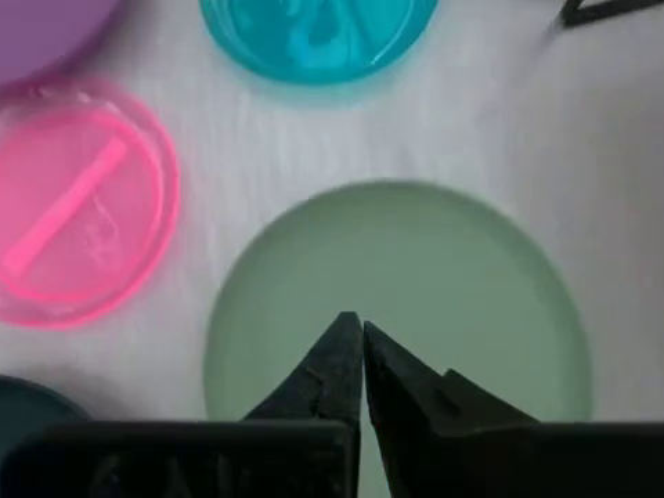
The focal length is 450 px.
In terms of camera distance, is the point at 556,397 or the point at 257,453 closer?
the point at 257,453

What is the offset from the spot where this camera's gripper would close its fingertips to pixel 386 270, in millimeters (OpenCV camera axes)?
(26, -7, 154)

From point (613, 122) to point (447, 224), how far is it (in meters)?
0.119

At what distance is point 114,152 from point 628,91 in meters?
0.320

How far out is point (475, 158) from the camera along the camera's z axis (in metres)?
0.275

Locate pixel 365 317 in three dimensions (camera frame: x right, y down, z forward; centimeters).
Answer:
(1.9, 3.9, 25.9)

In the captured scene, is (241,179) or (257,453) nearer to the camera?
(257,453)

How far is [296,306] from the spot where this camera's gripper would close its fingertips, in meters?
0.154

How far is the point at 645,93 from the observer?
280 millimetres

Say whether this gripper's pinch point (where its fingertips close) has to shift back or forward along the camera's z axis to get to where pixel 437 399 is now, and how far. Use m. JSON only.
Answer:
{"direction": "back", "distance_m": 0.044}

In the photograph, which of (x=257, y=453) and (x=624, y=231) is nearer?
(x=257, y=453)

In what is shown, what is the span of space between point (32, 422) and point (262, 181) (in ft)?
0.605

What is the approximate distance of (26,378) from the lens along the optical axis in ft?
0.838

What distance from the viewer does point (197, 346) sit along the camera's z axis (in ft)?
0.845

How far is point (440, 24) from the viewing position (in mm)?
291

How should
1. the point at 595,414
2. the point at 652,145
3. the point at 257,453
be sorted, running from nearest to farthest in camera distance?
the point at 257,453, the point at 595,414, the point at 652,145

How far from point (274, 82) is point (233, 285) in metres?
0.132

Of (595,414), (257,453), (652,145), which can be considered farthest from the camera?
(652,145)

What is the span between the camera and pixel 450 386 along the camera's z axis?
0.070 m

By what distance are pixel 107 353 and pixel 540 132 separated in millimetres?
290

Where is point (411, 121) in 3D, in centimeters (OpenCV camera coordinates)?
(4.8, -7.9, 28.0)

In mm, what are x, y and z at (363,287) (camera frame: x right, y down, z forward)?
(18, 22, 262)

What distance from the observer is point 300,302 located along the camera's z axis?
0.856ft

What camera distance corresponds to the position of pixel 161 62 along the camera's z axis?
29.0cm

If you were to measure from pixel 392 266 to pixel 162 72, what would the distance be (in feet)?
0.635

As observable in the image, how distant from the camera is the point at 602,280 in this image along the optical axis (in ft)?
0.855

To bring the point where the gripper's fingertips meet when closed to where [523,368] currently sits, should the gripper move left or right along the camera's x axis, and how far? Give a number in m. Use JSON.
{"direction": "right", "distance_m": 0.100}
